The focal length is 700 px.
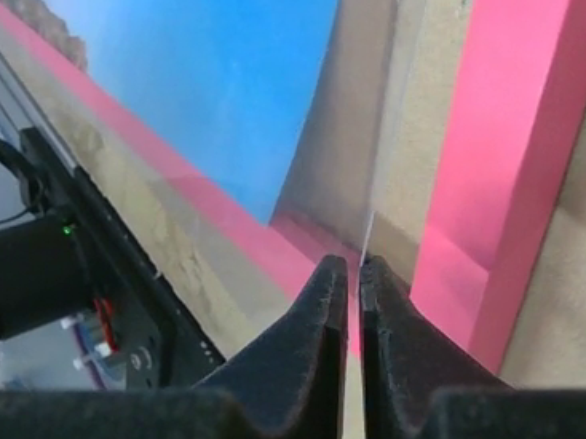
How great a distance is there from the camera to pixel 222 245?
12.03 inches

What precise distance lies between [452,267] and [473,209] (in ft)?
0.06

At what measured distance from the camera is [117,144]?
0.37 meters

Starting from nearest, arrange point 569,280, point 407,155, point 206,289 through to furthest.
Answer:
point 569,280 < point 407,155 < point 206,289

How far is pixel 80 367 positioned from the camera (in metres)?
0.52

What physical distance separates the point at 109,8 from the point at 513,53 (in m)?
0.23

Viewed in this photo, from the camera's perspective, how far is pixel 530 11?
0.13 m

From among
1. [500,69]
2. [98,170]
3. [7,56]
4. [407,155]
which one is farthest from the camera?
[7,56]

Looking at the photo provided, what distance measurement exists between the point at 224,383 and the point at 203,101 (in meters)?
0.21

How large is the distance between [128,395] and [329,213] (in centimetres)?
19.6

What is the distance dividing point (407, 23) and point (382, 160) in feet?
0.14

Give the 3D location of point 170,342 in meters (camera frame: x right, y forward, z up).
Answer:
(-0.064, 0.380, -0.065)

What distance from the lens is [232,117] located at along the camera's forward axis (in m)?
0.26

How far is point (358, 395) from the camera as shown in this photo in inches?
4.71

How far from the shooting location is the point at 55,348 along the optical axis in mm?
562

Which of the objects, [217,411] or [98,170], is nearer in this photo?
[217,411]

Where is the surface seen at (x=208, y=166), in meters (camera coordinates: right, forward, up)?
(-0.034, 0.291, 0.022)

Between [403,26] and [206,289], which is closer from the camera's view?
[403,26]

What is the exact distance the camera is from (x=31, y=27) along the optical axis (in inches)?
16.55

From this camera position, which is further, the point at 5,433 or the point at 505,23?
the point at 505,23

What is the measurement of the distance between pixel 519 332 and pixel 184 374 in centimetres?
24.0

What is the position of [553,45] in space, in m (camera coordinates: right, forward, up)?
(0.049, 0.125, 0.033)

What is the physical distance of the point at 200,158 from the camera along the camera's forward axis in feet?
0.97
